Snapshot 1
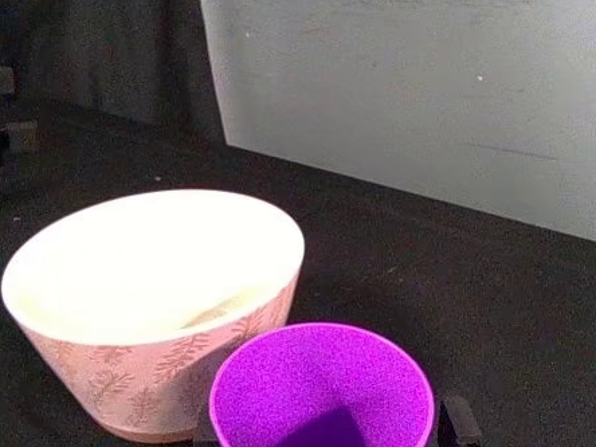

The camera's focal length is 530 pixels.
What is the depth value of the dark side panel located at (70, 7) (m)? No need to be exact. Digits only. 0.85
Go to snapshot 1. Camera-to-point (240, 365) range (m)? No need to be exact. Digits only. 0.15
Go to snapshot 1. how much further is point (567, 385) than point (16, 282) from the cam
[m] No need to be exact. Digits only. 0.05
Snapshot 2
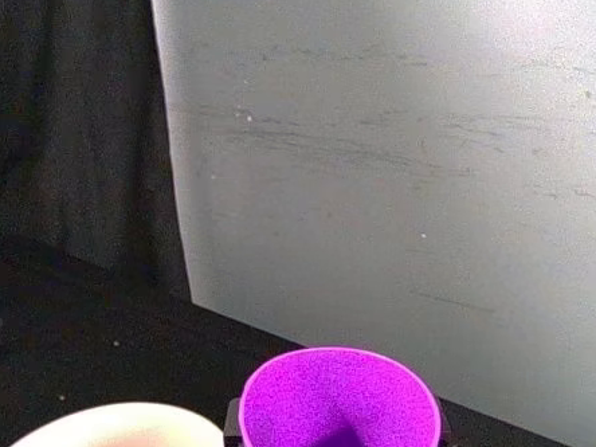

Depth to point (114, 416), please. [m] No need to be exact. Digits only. 0.32
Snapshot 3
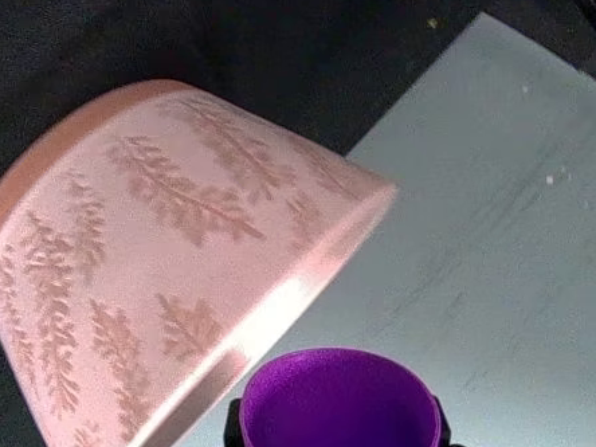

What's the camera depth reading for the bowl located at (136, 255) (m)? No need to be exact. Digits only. 0.12
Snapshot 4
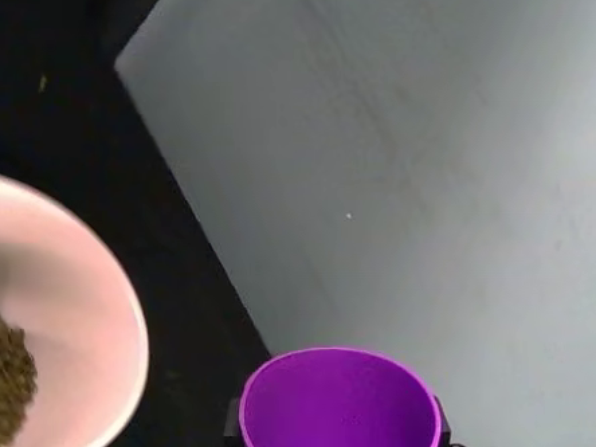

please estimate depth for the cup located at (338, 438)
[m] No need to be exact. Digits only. 0.17
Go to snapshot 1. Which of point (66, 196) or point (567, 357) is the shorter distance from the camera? point (567, 357)
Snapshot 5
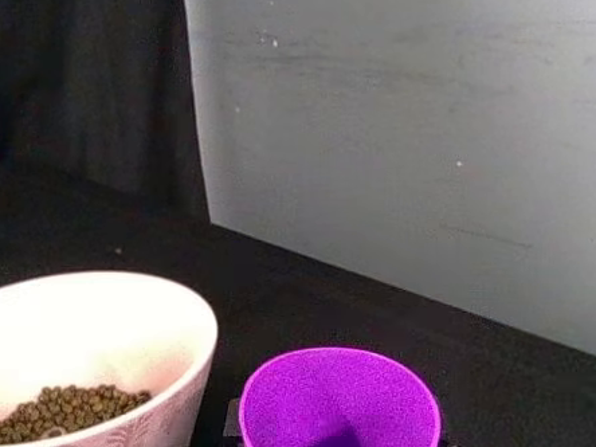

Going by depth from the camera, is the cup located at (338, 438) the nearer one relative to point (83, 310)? Yes.
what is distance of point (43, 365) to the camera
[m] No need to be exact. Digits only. 0.28
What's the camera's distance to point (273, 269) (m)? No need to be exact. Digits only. 0.48
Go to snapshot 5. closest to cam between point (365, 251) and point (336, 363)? point (336, 363)
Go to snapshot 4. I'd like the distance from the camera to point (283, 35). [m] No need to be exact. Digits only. 0.80
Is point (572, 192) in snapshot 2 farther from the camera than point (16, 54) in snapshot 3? Yes.
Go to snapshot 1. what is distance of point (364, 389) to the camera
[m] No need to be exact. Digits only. 0.16
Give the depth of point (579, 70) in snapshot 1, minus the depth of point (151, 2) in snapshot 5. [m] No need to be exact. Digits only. -0.23
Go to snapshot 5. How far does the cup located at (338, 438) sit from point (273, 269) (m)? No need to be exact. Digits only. 0.31
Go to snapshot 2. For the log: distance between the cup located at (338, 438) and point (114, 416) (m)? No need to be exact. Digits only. 0.21
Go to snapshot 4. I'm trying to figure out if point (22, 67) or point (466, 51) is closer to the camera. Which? point (22, 67)
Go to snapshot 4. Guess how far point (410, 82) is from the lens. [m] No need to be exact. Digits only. 0.72
